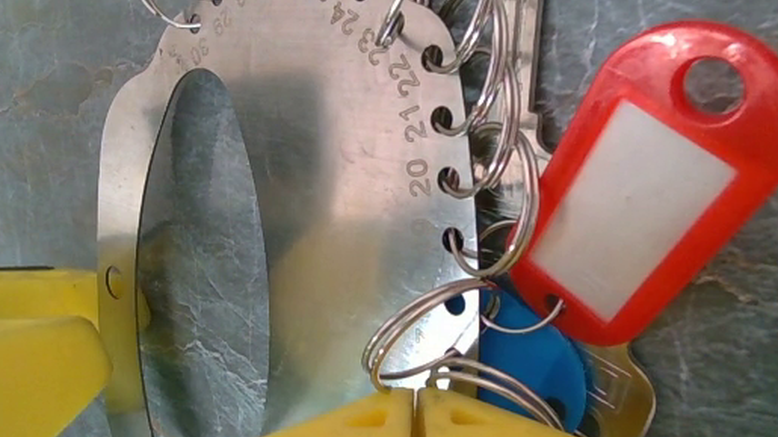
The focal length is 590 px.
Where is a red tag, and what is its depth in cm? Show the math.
Position in the image: (656, 182)
Edges: (526, 299), (766, 46)
Span in pixels = √((766 - 526)² + (299 - 46)²) = 349 px
Real span ≈ 4.6 cm
Depth = focal length · real span / span in pixels = 590 · 4.6 / 349 = 7.8 cm
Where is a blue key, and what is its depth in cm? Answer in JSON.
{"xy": [543, 375], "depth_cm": 9.0}
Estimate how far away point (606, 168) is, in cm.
7.6
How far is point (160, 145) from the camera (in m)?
0.153
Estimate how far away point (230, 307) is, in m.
0.146
